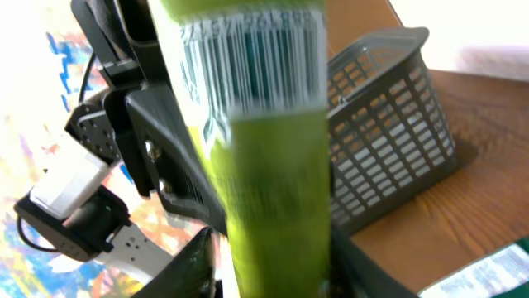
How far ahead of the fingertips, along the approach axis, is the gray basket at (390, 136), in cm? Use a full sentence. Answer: Moving straight along its axis, the tool tip reaches the level of the gray basket at (390, 136) after 36.9 centimeters.
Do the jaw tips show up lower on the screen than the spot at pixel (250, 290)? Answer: No.
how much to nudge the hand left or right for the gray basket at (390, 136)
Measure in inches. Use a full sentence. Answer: Relative to the jaws, the side-to-side position of the gray basket at (390, 136) is 8.9 inches to the right.
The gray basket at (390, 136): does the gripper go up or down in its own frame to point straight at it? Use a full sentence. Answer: For pointing at the gray basket at (390, 136), the required vertical shift in the gripper's own frame is down.
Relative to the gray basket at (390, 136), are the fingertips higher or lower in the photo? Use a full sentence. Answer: In the photo, the fingertips appear lower than the gray basket at (390, 136).
